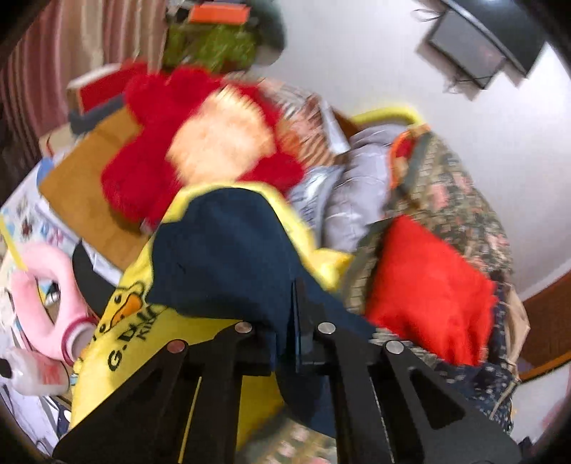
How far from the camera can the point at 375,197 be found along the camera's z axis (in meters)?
0.347

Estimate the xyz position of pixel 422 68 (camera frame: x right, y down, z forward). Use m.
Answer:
(0.725, -0.866, 0.755)

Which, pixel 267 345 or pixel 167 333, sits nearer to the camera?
pixel 267 345

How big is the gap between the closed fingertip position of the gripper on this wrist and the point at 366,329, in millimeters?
118

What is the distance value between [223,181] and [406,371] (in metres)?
0.239

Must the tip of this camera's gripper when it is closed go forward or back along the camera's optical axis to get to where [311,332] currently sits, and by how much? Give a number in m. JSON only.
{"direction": "back", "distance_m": 0.053}

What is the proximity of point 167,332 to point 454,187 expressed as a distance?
56.5 centimetres

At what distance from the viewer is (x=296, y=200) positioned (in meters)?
0.368

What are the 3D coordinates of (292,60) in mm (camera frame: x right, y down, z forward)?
(38, -1049, 1054)

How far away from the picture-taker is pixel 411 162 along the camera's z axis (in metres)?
0.374

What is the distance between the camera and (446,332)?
20.8 cm

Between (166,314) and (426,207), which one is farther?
(426,207)

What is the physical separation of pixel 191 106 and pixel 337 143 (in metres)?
0.564

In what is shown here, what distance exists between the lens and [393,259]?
261mm

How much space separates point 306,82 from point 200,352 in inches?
56.74

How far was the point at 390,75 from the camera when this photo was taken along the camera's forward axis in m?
0.877

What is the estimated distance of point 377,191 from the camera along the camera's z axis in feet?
1.148

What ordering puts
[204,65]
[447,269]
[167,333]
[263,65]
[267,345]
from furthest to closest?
[263,65] → [204,65] → [447,269] → [167,333] → [267,345]

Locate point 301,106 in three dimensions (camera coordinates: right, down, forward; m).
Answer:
(0.051, -0.422, 0.657)

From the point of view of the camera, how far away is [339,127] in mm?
682

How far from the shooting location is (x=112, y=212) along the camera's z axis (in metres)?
0.231

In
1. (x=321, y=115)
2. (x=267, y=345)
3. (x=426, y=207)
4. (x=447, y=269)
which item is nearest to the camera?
(x=267, y=345)

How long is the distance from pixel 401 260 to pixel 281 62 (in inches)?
54.69

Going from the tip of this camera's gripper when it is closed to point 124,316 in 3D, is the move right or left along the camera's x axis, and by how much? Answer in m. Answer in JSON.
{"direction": "left", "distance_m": 0.135}

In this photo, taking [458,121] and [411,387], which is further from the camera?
[458,121]

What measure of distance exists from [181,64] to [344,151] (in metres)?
1.049

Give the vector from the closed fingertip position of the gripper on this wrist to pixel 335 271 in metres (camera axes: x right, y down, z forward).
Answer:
(0.058, 0.013, 0.119)
